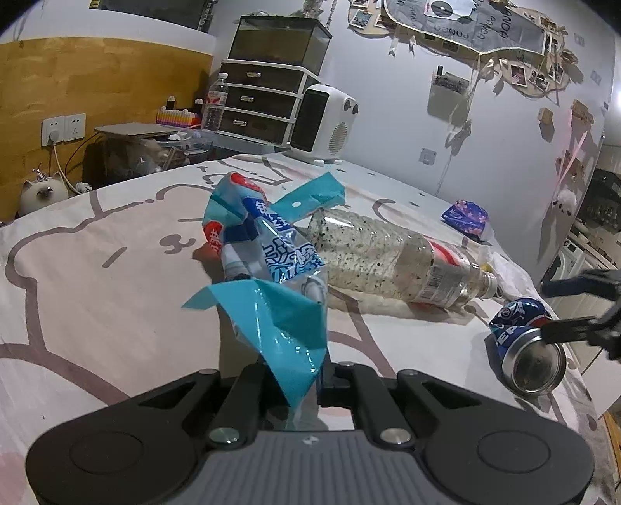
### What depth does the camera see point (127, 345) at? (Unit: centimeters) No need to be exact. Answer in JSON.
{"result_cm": 15}

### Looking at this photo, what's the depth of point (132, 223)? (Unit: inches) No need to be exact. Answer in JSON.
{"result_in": 10}

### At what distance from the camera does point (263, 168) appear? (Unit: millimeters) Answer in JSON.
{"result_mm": 558}

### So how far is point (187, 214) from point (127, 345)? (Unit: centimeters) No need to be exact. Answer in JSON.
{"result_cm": 20}

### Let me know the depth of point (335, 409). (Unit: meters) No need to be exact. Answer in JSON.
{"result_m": 0.15}

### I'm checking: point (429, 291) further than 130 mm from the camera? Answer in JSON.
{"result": true}

